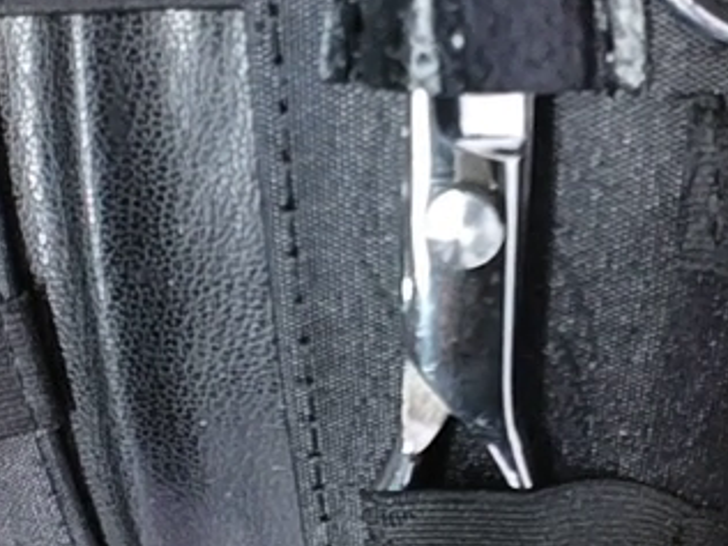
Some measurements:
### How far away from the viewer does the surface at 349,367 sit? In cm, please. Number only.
8.7

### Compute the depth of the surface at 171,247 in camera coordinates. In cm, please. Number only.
8.5

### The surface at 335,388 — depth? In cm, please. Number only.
8.8

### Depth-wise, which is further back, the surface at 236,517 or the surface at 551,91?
surface at 236,517

